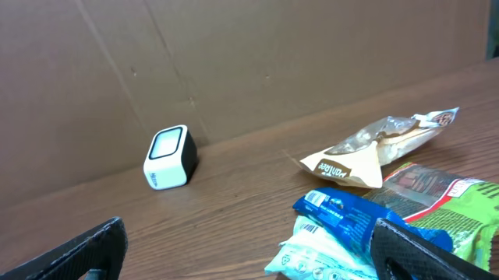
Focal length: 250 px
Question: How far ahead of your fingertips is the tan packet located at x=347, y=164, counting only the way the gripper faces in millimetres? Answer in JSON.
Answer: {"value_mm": 221}

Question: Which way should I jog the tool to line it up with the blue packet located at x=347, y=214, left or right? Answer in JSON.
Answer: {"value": "right"}

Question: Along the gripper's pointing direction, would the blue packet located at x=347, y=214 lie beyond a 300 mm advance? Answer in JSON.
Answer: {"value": false}

